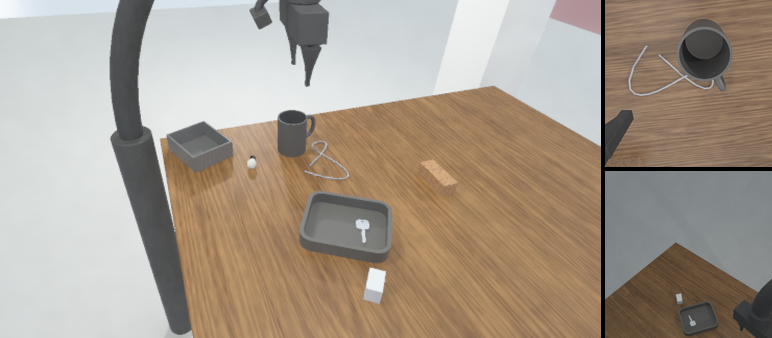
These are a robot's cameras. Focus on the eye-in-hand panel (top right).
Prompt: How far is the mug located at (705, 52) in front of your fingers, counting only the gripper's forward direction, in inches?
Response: 7

